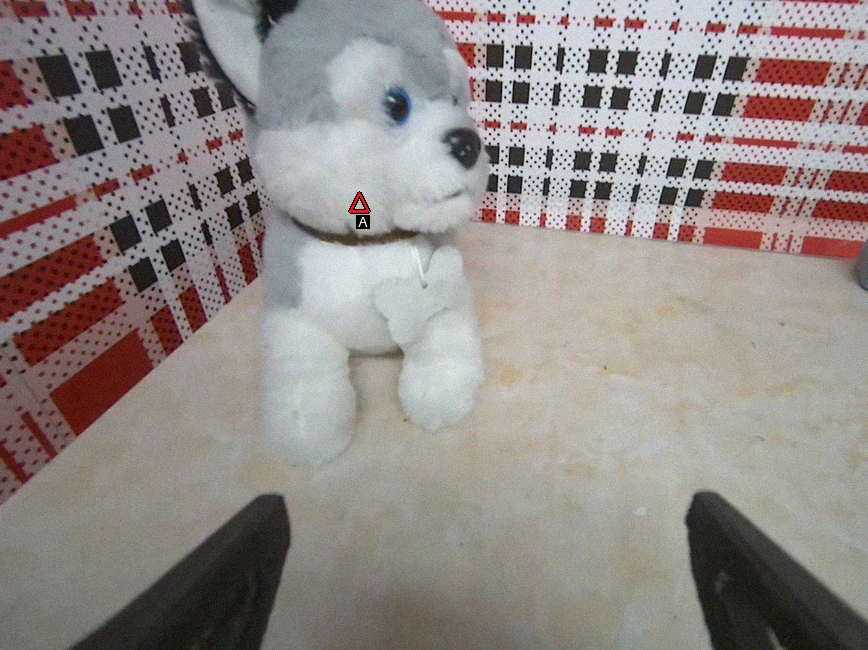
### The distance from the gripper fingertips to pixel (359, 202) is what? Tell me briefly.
I estimate 13.2 cm.

